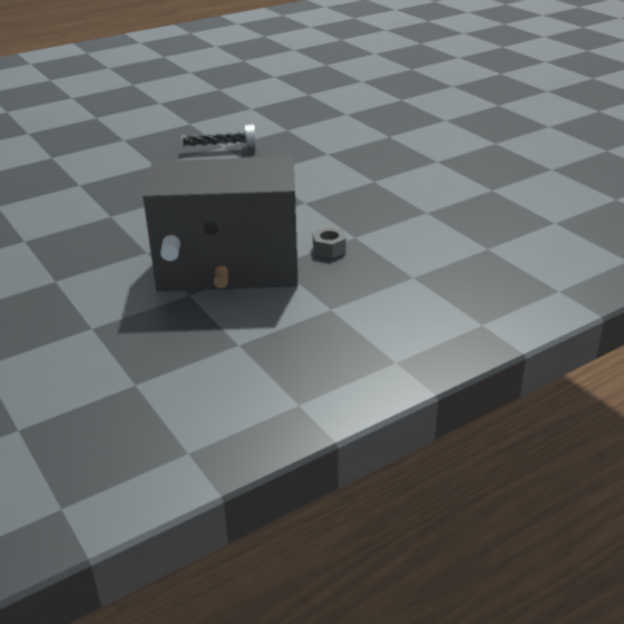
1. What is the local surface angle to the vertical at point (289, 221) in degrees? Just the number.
0
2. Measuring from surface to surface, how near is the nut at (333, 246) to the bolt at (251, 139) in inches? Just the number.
5.9
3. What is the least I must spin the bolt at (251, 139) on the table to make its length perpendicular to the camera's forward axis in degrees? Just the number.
7
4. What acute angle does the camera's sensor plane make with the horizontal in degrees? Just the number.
56
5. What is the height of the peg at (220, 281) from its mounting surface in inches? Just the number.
0.4
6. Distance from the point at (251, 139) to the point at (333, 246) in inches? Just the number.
6.7
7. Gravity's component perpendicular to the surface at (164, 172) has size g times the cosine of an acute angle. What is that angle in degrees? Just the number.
0
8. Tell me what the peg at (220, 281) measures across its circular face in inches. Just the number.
0.3
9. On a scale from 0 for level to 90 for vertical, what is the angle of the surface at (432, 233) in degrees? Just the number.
0
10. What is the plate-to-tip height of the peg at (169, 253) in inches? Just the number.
0.5
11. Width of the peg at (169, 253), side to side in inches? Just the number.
0.4
